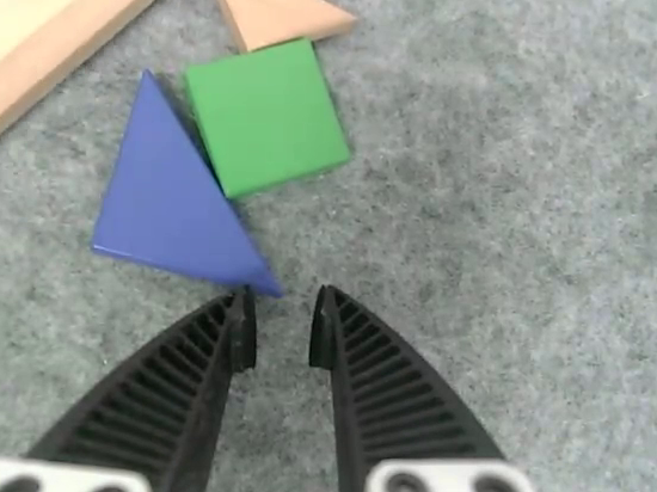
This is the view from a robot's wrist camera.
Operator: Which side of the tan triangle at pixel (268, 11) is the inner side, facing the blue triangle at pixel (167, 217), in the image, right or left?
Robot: left
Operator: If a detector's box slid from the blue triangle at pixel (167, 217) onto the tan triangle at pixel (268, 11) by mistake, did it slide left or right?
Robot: right
